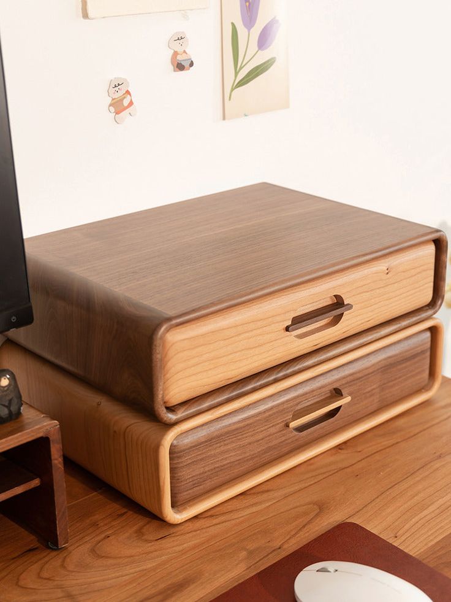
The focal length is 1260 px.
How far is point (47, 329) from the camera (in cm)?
111.3
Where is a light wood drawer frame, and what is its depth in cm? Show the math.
Position in the image: (276, 312)
Edge pixels: (162, 375), (434, 266)
Size in pixels = sqrt((434 - 162)^2 + (375 - 266)^2) = 293 px
Actual size ≈ 25.1 cm
Distance = focal length * actual size / size in pixels = 1260 * 25.1 / 293 = 107.9 cm
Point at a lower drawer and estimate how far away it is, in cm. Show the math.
Position in the image: (295, 418)
Edge pixels: (171, 477), (429, 353)
Size in pixels = sqrt((429 - 171)^2 + (477 - 353)^2) = 286 px
Actual size ≈ 25.3 cm
Distance = focal length * actual size / size in pixels = 1260 * 25.3 / 286 = 111.5 cm
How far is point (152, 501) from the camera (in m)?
1.04
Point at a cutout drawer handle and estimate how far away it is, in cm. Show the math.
Position in the image: (320, 315)
Edge pixels: (285, 328), (350, 303)
Size in pixels = sqrt((350 - 285)^2 + (328 - 303)^2) = 70 px
Actual size ≈ 6.2 cm
Distance = focal length * actual size / size in pixels = 1260 * 6.2 / 70 = 111.6 cm
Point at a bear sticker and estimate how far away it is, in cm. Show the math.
Position in the image: (121, 99)
Edge pixels: (117, 77), (123, 122)
Size in pixels = sqrt((123 - 117)^2 + (122 - 77)^2) = 45 px
Actual size ≈ 4.4 cm
Distance = focal length * actual size / size in pixels = 1260 * 4.4 / 45 = 123.2 cm
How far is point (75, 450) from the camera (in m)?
1.11
